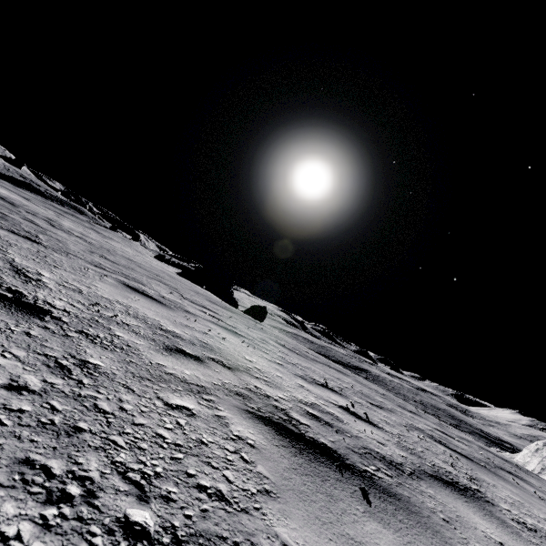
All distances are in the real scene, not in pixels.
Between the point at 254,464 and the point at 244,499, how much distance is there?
280 millimetres

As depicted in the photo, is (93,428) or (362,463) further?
(362,463)

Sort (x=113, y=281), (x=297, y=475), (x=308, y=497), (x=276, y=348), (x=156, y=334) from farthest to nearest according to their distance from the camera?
(x=276, y=348) → (x=113, y=281) → (x=156, y=334) → (x=297, y=475) → (x=308, y=497)

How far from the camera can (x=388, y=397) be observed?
8054 mm

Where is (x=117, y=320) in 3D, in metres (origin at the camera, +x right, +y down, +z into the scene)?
(-1.48, 0.46, 2.81)

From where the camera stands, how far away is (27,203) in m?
19.9

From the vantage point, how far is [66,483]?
0.89 m

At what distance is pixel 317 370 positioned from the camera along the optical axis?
627 centimetres

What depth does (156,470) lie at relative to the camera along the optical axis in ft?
3.64

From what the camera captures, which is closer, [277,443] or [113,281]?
[277,443]

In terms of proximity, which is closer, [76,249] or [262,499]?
[262,499]

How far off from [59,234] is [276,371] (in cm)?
854

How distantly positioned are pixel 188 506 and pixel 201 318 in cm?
458

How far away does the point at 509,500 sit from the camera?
3.18 metres

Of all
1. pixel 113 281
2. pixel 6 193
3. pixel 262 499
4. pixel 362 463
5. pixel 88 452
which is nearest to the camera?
pixel 88 452

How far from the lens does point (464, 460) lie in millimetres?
4223

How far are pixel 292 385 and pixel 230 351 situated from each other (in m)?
0.88

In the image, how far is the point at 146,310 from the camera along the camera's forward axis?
152 inches

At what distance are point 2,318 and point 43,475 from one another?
4.25 feet

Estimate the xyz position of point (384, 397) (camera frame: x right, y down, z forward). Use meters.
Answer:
(2.89, 3.23, 7.54)

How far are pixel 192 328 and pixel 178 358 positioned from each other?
166 cm

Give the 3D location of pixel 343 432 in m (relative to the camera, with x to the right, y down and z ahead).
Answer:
(0.64, 1.44, 2.64)

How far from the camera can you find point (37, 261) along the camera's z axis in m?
3.75
